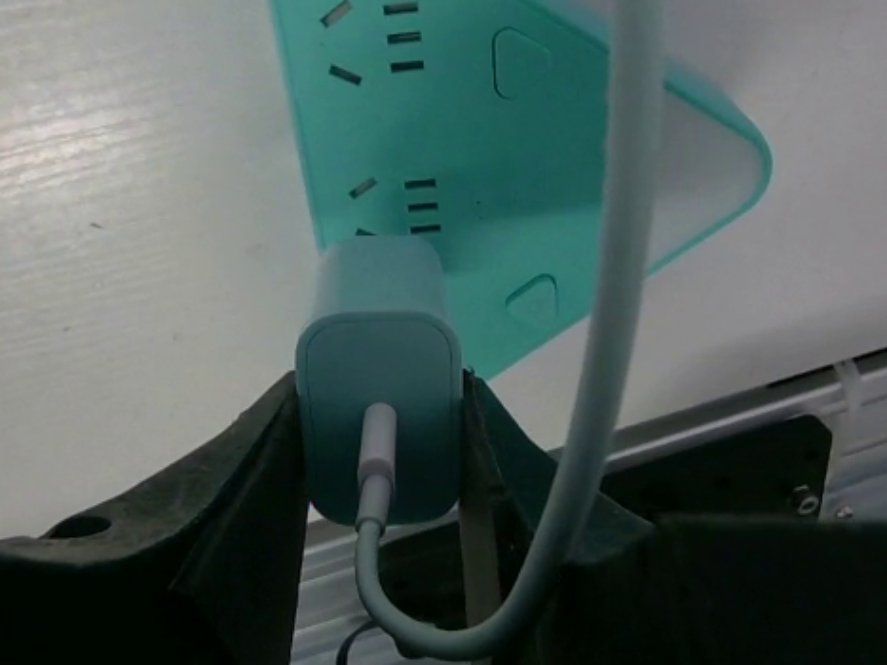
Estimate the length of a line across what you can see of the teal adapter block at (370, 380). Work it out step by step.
Physical span: about 2.8 cm
Endpoints: (297, 380), (462, 380)
Apparent span = 462 - 297 = 165 px
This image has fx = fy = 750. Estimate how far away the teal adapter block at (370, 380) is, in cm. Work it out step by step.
Distance = focal length * physical span / apparent span = 750 * 2.8 / 165 = 12.7 cm
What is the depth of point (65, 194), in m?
0.20
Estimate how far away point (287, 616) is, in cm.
12.4
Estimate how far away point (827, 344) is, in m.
0.29
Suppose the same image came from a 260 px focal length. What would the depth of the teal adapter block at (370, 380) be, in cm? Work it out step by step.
Distance = focal length * physical span / apparent span = 260 * 2.8 / 165 = 4.4 cm
